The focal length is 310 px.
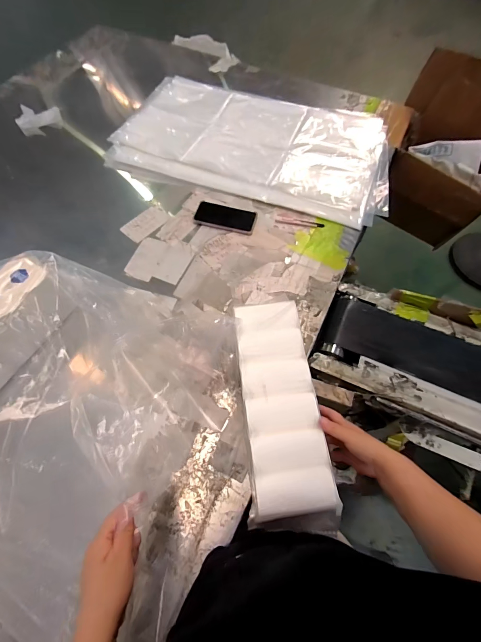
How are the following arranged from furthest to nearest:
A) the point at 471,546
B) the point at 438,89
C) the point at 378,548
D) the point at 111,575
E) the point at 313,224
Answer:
the point at 378,548 → the point at 438,89 → the point at 313,224 → the point at 471,546 → the point at 111,575

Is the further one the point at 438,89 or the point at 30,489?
the point at 438,89

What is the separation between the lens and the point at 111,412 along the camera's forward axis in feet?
1.86

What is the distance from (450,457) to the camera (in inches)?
23.45

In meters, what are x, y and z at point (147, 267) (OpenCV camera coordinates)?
(-0.233, -0.134, 0.781)

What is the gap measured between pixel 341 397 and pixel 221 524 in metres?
0.32

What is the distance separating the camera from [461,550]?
0.39 meters

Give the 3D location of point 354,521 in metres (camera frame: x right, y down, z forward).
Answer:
(0.427, 0.753, 1.166)

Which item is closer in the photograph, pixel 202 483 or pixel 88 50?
pixel 202 483

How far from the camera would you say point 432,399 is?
62.5 centimetres

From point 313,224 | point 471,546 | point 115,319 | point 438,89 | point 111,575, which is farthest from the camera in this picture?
point 438,89

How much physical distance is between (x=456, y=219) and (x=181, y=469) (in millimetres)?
1171

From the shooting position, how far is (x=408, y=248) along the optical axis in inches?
72.17

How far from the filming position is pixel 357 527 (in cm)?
116.5

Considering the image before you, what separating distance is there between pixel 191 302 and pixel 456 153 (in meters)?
1.01

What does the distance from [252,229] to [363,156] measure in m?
0.45

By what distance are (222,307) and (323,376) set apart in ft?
0.89

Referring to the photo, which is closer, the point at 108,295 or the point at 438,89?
the point at 108,295

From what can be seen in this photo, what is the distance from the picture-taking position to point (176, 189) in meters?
0.90

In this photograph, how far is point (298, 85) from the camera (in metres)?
1.18

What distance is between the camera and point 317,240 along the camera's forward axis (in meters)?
0.81

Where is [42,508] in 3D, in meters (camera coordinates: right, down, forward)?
(-0.344, 0.326, 0.539)

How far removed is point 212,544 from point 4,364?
50.6cm
